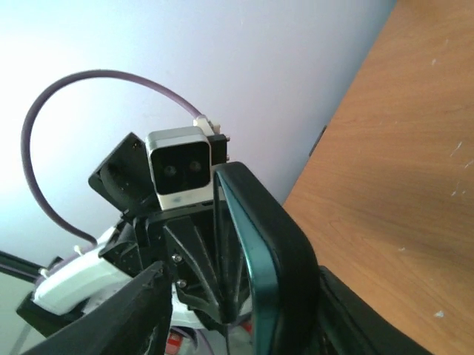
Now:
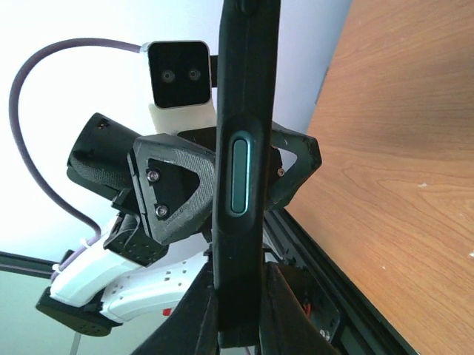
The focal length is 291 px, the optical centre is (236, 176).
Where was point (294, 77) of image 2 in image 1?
[293, 127]
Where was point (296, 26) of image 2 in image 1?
[303, 85]
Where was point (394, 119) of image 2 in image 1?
[382, 187]
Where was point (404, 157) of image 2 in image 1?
[388, 222]
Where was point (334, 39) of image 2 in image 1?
[333, 103]
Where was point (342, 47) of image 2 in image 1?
[341, 113]
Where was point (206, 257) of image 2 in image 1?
hidden
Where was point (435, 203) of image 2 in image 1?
[411, 266]
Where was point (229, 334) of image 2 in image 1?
moved
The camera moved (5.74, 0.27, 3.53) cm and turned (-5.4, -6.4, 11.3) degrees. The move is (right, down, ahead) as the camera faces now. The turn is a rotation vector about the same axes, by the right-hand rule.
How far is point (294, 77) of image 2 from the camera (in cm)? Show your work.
Match in image 1: (293, 127)
Lens distortion: small
Corrected for the turn = (293, 127) rotated by (5.4, 6.4, -11.3) degrees = (315, 83)
Shift in x = 315 - 294 = 21 px
Pixels from centre = 315 - 236 = 79 px
Depth = (focal length * move right - pixels from centre * move ahead) / shift = (291 * 5.74 - 79 * 3.53) / 21 = (1670.34 - 278.87) / 21 = 1391.47 / 21 = 66.3 cm
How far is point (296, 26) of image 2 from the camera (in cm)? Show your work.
Match in image 1: (303, 85)
Lens distortion: small
Corrected for the turn = (303, 85) rotated by (5.4, 6.4, -11.3) degrees = (318, 35)
Shift in x = 318 - 296 = 22 px
Pixels from centre = 318 - 236 = 82 px
Depth = (focal length * move right - pixels from centre * move ahead) / shift = (291 * 5.74 - 82 * 3.53) / 22 = (1670.34 - 289.46) / 22 = 1380.88 / 22 = 62.8 cm
